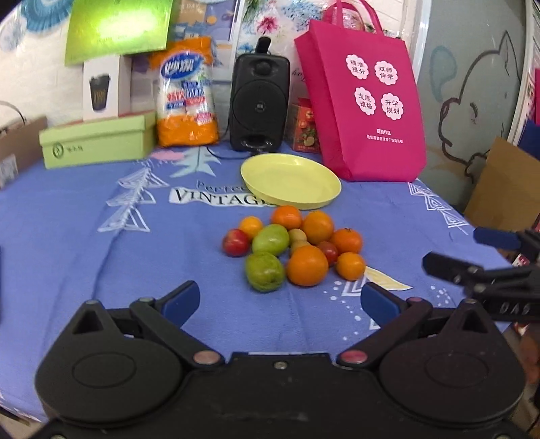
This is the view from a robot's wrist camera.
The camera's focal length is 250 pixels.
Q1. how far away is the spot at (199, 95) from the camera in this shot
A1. about 50.2 centimetres

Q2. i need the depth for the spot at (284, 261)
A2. about 29.4 centimetres

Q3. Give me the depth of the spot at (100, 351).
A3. about 5.1 centimetres

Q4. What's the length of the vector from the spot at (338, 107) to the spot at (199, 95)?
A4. about 31.0 centimetres

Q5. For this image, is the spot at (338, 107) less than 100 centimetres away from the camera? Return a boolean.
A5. true

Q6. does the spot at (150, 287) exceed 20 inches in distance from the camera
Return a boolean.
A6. false

